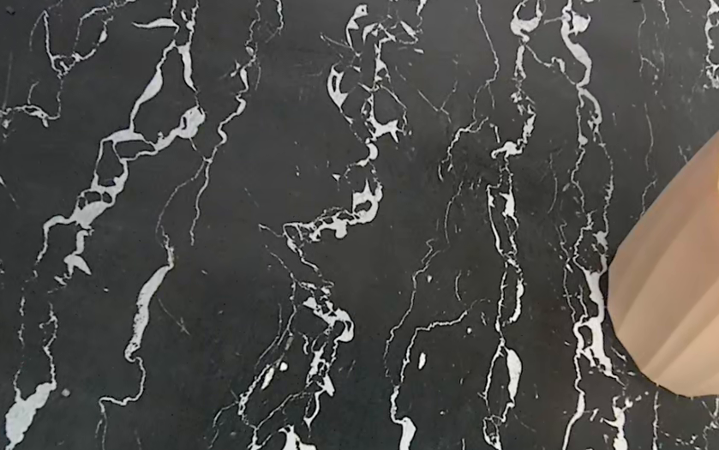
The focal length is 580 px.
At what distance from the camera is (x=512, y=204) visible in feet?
1.161

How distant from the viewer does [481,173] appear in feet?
1.177

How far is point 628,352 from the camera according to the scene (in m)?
0.318

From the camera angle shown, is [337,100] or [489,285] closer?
[489,285]

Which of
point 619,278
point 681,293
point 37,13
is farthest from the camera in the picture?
point 37,13

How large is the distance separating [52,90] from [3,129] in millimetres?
31

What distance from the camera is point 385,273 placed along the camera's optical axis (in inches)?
12.64

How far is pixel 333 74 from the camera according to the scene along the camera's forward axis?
37.1 cm

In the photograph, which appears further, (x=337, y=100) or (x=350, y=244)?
(x=337, y=100)

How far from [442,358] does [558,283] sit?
3.47 inches

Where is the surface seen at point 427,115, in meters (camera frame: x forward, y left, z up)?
(0.371, -0.045, 0.062)

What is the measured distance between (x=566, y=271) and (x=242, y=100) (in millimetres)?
212

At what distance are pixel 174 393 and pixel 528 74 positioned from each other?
29.2cm

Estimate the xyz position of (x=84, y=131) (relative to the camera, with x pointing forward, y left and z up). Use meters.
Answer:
(0.330, 0.140, 0.042)

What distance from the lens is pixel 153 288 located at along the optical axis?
30.0cm

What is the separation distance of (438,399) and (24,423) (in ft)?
0.624

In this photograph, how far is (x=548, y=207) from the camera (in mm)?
357

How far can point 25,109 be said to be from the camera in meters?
0.331

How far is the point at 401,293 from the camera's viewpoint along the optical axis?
31.8cm

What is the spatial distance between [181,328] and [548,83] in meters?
0.279

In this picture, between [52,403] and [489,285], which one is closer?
[52,403]

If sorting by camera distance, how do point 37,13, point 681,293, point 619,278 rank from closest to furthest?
1. point 681,293
2. point 619,278
3. point 37,13

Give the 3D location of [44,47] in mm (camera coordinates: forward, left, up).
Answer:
(348, 164, 85)
